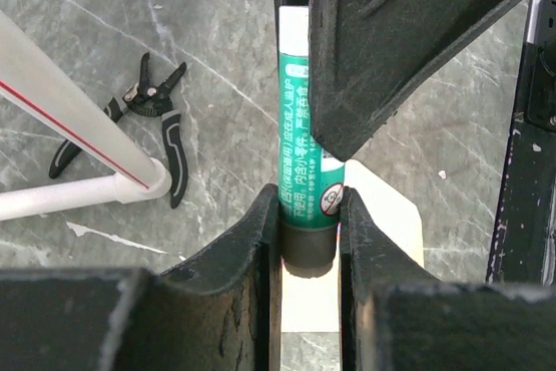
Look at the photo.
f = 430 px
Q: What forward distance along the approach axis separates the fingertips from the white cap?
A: 0.8 cm
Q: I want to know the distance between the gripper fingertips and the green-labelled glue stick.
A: 3.5 cm
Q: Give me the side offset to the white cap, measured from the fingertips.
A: left 0.4 cm
